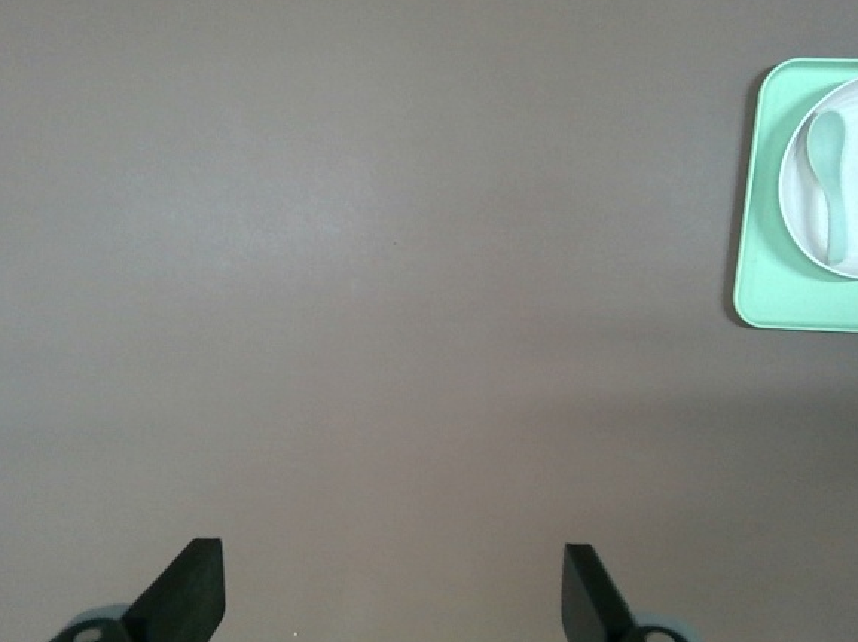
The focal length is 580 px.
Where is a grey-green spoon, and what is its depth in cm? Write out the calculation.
Location: (827, 130)
Edge pixels: (825, 112), (829, 263)
Apparent span = √((829 − 825)² + (263 − 112)²) = 151 px
Real span ≈ 15.1 cm
Distance = focal length × real span / apparent span = 580 × 15.1 / 151 = 58.0 cm
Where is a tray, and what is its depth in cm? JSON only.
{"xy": [784, 292], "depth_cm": 60.5}
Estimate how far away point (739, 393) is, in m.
0.62
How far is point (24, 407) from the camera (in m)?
0.67
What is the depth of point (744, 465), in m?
0.64
